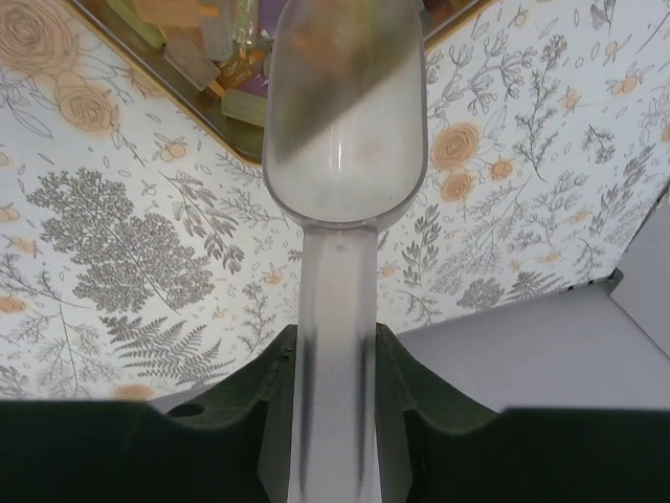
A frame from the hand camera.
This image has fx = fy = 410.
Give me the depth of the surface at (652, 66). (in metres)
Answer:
0.305 metres
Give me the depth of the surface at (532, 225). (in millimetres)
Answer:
421 millimetres
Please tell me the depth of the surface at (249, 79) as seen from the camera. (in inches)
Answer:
8.6 inches
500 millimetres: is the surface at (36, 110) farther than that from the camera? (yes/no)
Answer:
No
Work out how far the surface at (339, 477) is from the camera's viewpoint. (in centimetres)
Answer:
11.4 centimetres
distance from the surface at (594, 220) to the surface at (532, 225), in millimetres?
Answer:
82 millimetres
